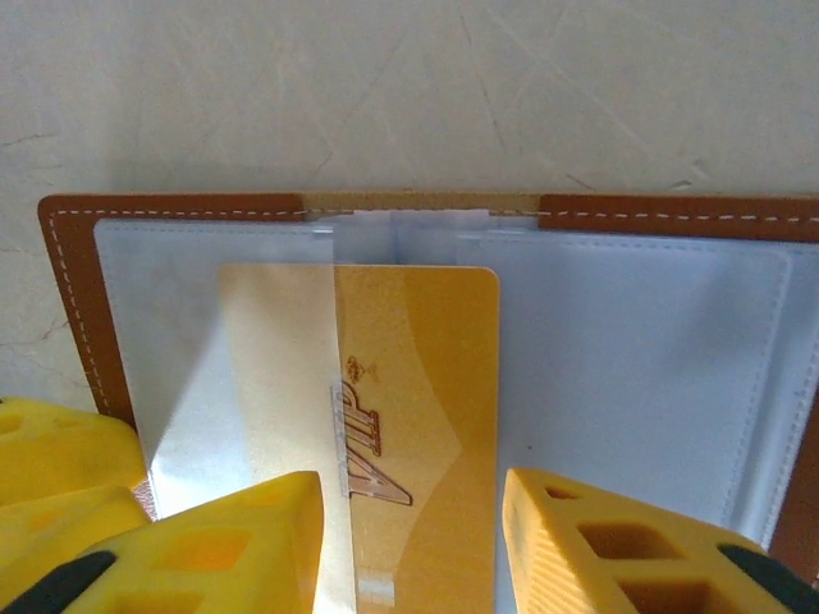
[request] If the gold card seen at (417, 371) stays put and the open wallet seen at (640, 212) is nudged so they touch, which way is the open wallet seen at (640, 212) nudged, left or right, as the camera sees it?
[reply] Left
[request] Suppose I mirror this picture across its vertical axis. Would the open wallet seen at (640, 212) then appear on the right or left?
[reply] Left
[request] Which side of the photo, bottom or top, should a crop start from so that the open wallet seen at (640, 212) disappears before the gold card seen at (417, 371)?
[reply] Top
